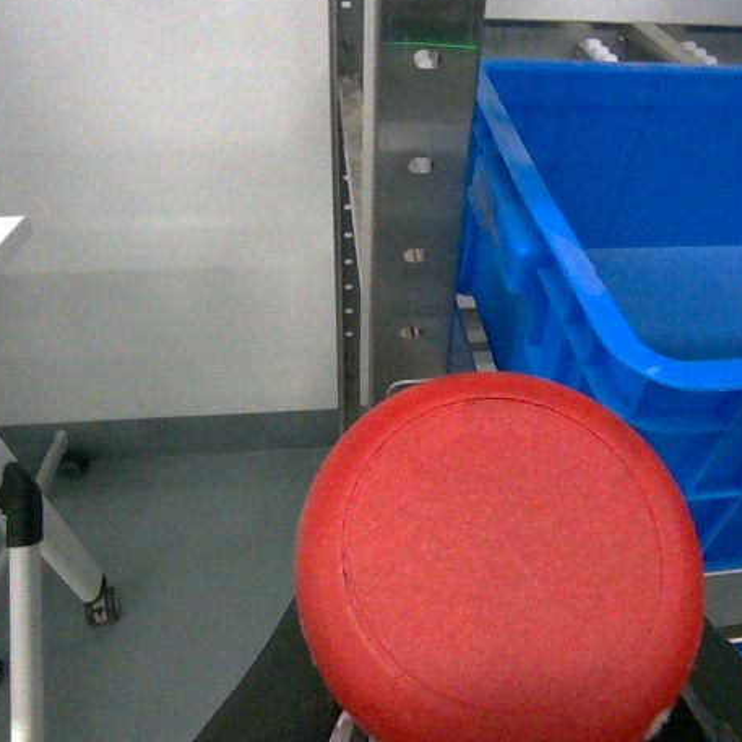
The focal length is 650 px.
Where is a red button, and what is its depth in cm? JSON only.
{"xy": [500, 565], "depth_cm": 5.7}
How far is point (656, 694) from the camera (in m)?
0.05
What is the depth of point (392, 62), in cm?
28.7
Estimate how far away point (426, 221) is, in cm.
33.8
